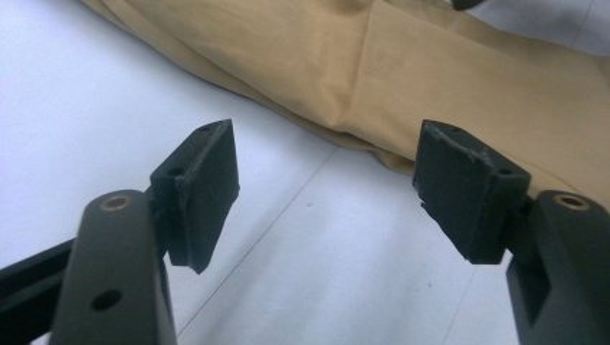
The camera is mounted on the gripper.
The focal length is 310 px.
(1) How far away from the viewer does pixel x=45, y=164 sit, in inches? A rough figure will do.
Solution: About 6 inches.
(2) Determine whether pixel x=150, y=245 is positioned at a distance of less than 4 inches from the camera.
Solution: Yes.
(3) How far away from the viewer does pixel x=51, y=107 sit, in inches? A rough figure will do.
Solution: About 6 inches.
